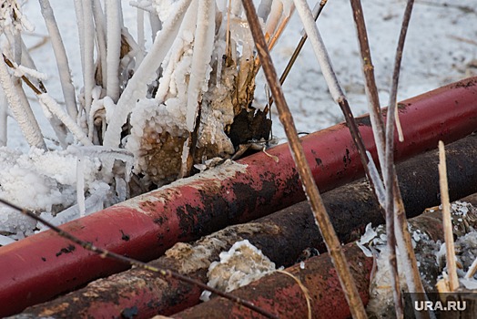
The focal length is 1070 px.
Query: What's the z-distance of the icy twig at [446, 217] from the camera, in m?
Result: Maybe 1.675 meters.
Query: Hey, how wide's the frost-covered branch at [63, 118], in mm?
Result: About 19 millimeters.
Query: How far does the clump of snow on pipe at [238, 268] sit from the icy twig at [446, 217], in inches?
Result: Estimated: 17.4 inches.
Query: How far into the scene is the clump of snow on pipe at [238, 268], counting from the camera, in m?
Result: Approximately 1.952 meters.
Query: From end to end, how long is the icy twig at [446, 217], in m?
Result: It's about 0.235 meters long.
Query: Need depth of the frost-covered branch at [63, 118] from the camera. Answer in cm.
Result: It's 245.5 centimeters away.
